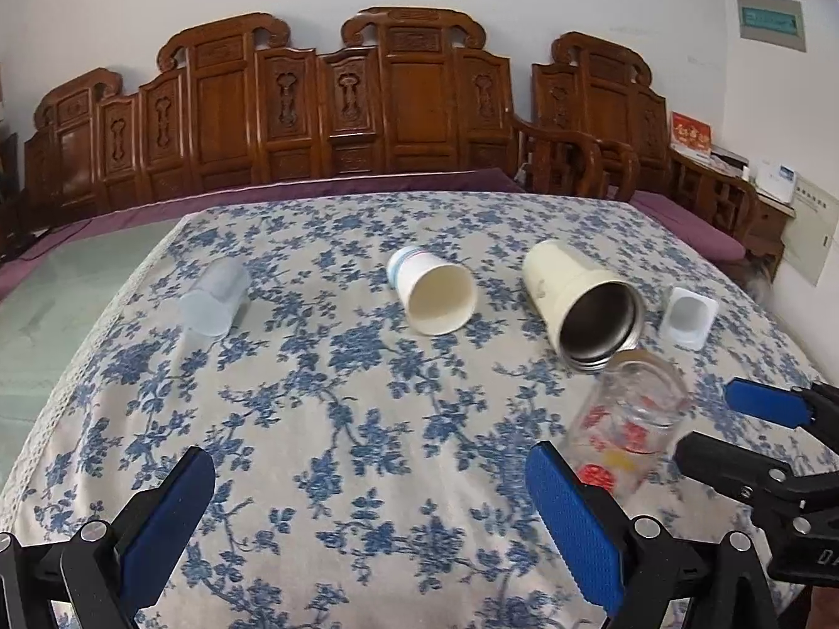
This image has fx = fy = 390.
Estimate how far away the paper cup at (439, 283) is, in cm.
35.4
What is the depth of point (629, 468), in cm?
15.7
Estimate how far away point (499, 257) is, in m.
0.489
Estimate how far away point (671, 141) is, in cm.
117.6
